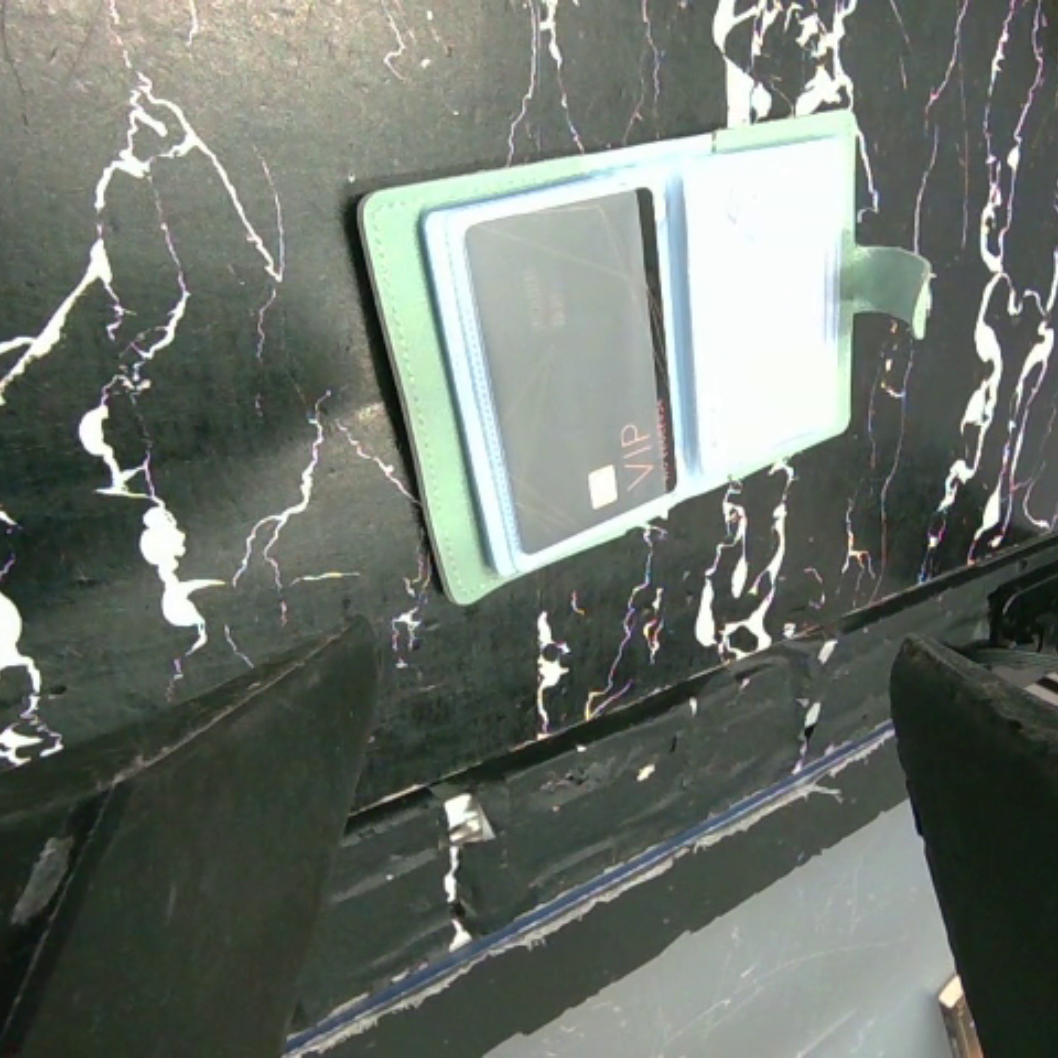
Input: width of the card holder? (Unit: mm)
Output: 101
Input: Which of the card holder and the dark grey credit card is at the greater distance from the camera?
Output: card holder
